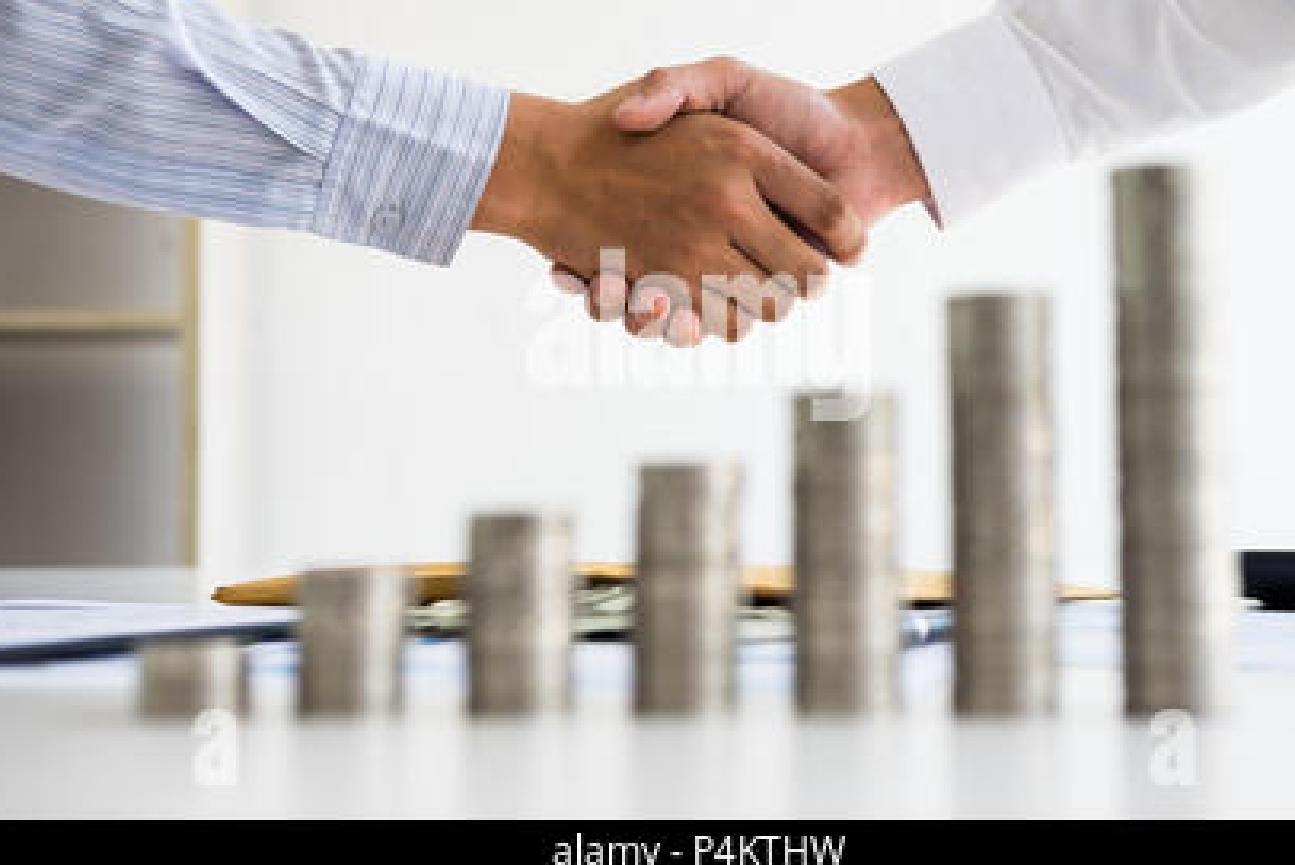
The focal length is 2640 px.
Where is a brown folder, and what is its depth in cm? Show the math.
Pixel: (614, 576)
Edges: (218, 588), (1111, 595)
Apparent size = √((1111 - 218)² + (595 - 588)²) = 893 px
Physical size ≈ 28.9 cm
Distance from the camera = focal length × physical size / apparent size = 2640 × 28.9 / 893 = 85.4 cm
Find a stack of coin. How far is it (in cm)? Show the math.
Pixel: (1172, 448)
Edges: (1159, 167), (1178, 703)
Apparent size = √((1178 - 1159)² + (703 - 167)²) = 536 px
Physical size ≈ 12.7 cm
Distance from the camera = focal length × physical size / apparent size = 2640 × 12.7 / 536 = 62.6 cm
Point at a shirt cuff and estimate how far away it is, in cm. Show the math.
Pixel: (974, 113)
Edges: (955, 30), (993, 196)
Apparent size = √((993 - 955)² + (196 - 30)²) = 170 px
Physical size ≈ 7.2 cm
Distance from the camera = focal length × physical size / apparent size = 2640 × 7.2 / 170 = 111.8 cm
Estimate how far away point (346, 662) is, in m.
0.63
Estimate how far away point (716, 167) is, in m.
1.08
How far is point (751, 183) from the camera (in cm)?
108.2
